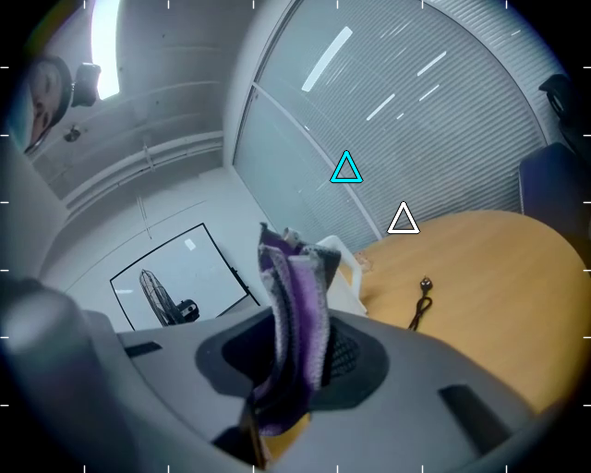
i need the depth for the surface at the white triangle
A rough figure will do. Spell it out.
Sixty-seven centimetres
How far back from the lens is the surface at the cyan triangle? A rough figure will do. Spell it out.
Seventy-six centimetres
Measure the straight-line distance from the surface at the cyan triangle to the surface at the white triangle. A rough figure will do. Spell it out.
Forty-four centimetres
